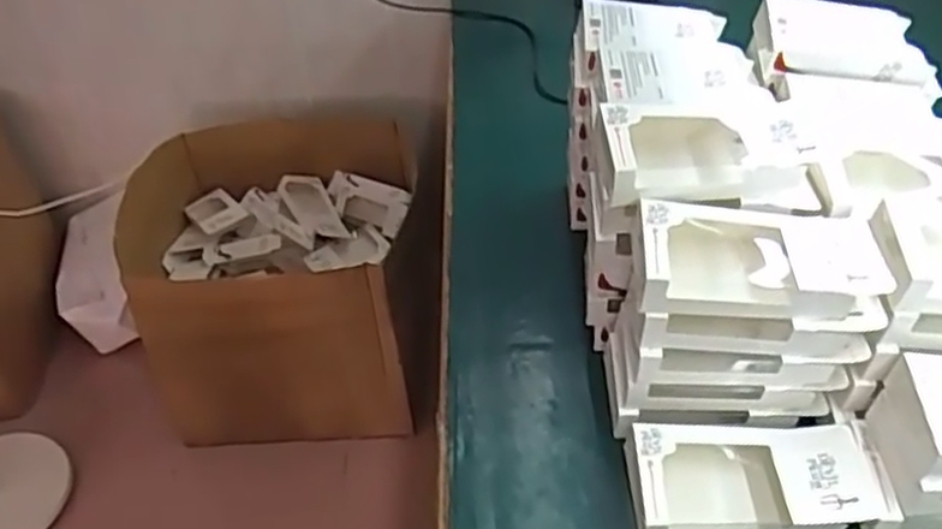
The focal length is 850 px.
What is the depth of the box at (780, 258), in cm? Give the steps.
Endpoints: (634, 254), (891, 274)
Actual span ~ 21.3 cm
Apparent span = sqrt((891 - 634)**2 + (274 - 254)**2) = 258 px
Distance from the camera = focal length * actual span / apparent span = 850 * 21.3 / 258 = 70.2 cm
